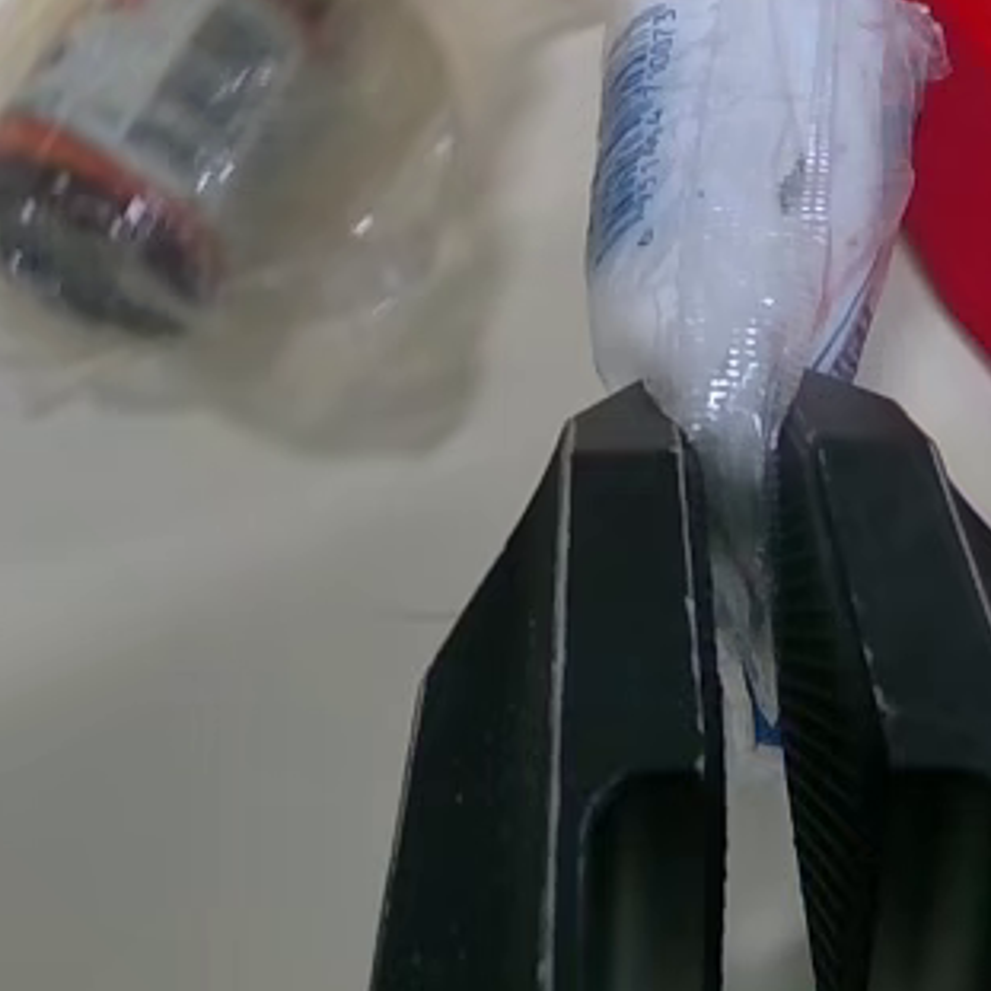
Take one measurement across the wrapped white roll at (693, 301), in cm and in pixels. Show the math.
Physical size ≈ 2.4 cm
Edge pixels: (587, 275), (862, 344)
Size in the image = √((862 - 587)² + (344 - 275)²) = 284 px
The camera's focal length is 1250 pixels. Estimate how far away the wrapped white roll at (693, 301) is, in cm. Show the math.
Distance = focal length × physical size / size in the image = 1250 × 2.4 / 284 = 10.6 cm
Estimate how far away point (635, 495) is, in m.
0.075
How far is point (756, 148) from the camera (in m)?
0.100
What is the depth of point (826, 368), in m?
0.096
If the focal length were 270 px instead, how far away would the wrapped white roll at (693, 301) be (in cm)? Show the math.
Distance = focal length × physical size / size in the image = 270 × 2.4 / 284 = 2.3 cm
